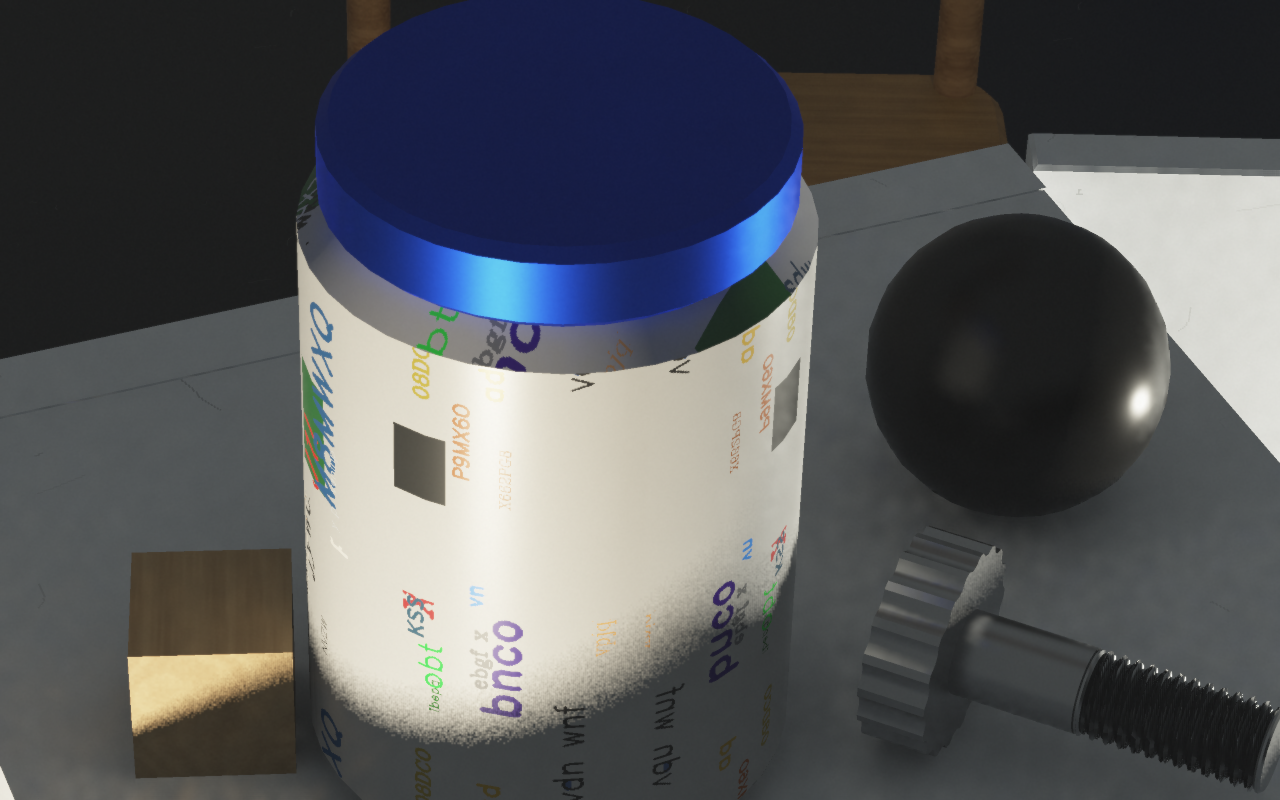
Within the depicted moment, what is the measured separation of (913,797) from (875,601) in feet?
0.173

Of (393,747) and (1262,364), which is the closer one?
(393,747)

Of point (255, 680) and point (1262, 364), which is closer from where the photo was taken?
point (255, 680)

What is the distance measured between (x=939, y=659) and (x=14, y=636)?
0.554 feet

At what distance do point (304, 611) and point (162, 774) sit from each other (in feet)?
0.164

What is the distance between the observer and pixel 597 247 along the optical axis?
1.975ft

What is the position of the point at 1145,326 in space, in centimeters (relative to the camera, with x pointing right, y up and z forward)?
(9.2, 1.3, 73.2)

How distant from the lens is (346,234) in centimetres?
62.0

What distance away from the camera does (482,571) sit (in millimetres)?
635

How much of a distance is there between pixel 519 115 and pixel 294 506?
148 mm

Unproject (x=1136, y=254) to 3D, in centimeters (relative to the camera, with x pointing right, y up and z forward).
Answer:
(10.7, 3.2, 86.7)

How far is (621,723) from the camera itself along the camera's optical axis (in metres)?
0.655

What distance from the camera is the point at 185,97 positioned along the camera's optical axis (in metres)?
3.405

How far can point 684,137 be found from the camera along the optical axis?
626 millimetres

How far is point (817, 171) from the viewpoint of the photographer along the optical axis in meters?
2.520

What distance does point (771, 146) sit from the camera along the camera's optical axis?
0.625 meters

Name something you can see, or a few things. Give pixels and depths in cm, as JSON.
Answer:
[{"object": "cube", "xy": [212, 663], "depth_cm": 67.9}, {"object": "bolt", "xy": [1035, 674], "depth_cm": 68.5}]

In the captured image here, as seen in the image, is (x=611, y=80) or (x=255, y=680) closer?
(x=611, y=80)
